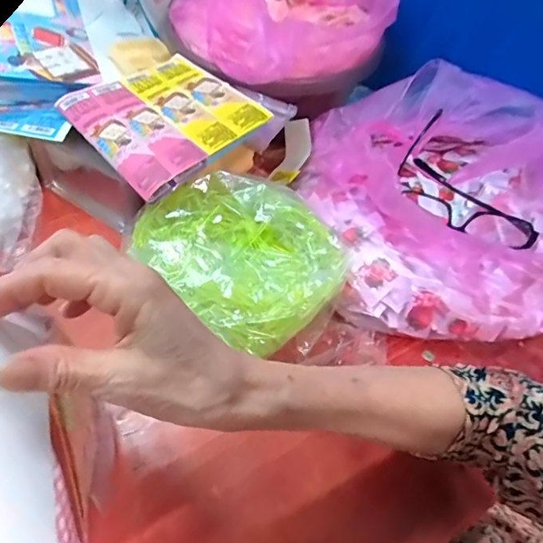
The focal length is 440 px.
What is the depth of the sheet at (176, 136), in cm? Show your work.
Endpoints: (57, 106), (270, 117)
Real span: about 22.8 cm
Span in the image = sqrt((270 - 57)^2 + (117 - 106)^2) = 213 px
Distance = focal length * real span / span in the image = 440 * 22.8 / 213 = 47.1 cm
